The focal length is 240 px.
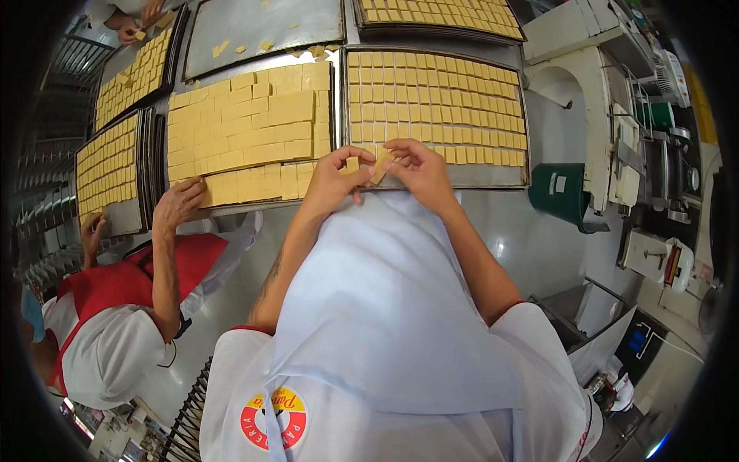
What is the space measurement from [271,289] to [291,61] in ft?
1.566

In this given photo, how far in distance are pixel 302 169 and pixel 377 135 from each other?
6.64 inches

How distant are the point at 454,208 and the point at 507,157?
263 mm

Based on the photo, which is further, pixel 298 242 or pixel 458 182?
pixel 458 182

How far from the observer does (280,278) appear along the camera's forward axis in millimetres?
337

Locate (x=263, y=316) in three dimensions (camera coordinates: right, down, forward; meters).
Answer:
(-0.165, 0.143, 0.327)

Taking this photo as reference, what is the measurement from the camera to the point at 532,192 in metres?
1.338

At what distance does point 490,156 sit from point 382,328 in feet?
1.459

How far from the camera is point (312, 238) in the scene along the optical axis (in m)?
0.362

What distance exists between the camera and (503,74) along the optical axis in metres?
0.421

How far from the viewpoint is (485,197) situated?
4.491 feet

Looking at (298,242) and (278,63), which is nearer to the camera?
(298,242)

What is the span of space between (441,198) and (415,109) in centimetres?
22.1

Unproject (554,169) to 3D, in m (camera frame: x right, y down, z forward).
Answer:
(1.153, -0.350, 1.091)

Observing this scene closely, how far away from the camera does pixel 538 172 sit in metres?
1.230

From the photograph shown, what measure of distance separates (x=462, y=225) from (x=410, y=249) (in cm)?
9.3

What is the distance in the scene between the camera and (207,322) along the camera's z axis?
53.39 inches

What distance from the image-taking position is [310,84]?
1.392 ft

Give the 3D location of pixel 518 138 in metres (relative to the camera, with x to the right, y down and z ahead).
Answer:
(0.365, -0.212, 0.462)

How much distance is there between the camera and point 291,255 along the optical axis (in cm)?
33.8
